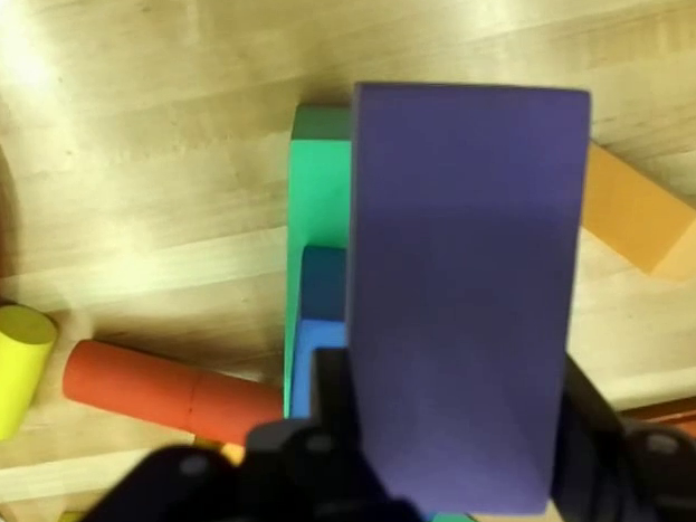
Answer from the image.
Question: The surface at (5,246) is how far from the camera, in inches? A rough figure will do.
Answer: About 18 inches.

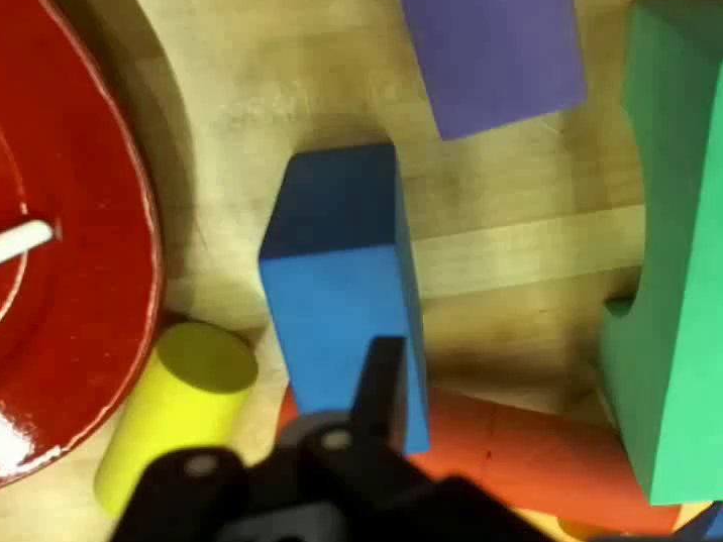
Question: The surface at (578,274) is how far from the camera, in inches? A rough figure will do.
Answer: About 11 inches.

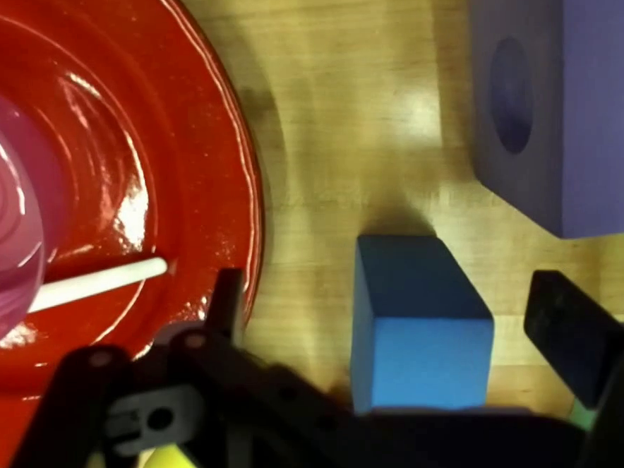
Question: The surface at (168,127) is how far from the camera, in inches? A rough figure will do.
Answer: About 8 inches.

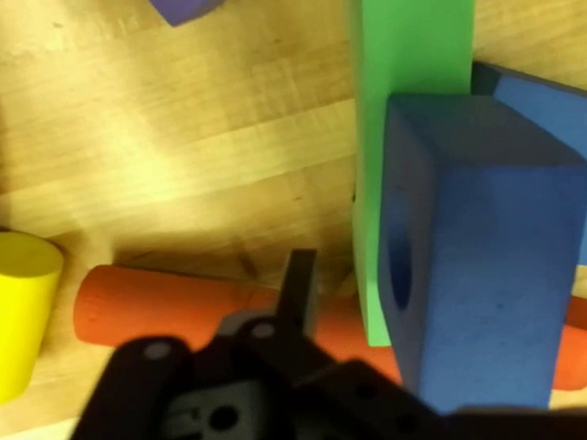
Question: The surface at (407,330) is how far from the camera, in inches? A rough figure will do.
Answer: About 6 inches.

